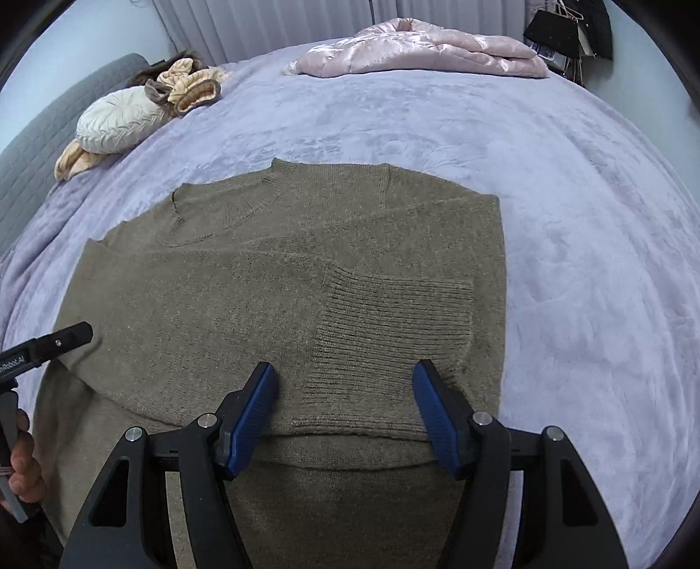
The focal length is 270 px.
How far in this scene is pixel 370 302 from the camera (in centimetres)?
13.1

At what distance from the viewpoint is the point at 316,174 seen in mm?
199

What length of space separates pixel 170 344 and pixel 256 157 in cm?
21.5

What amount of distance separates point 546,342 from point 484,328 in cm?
4.2

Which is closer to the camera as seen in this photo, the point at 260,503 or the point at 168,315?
the point at 260,503

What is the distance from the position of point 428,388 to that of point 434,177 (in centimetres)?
15.3

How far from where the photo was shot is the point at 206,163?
28.0 cm

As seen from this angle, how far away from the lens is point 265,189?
208 mm

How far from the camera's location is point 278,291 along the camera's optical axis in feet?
0.476

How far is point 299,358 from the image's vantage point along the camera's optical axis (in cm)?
12.3

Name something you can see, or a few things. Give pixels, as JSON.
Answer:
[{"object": "white round cushion", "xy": [118, 121]}]

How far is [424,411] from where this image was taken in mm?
93

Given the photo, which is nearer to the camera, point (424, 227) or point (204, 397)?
point (204, 397)

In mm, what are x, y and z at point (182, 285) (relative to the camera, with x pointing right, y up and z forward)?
(-109, 10, 160)

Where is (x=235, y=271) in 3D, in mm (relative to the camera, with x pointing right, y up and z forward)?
(-66, 18, 158)

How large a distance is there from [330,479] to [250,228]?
0.169 metres

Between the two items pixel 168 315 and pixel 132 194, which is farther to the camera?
pixel 132 194

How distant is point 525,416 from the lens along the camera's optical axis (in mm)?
95
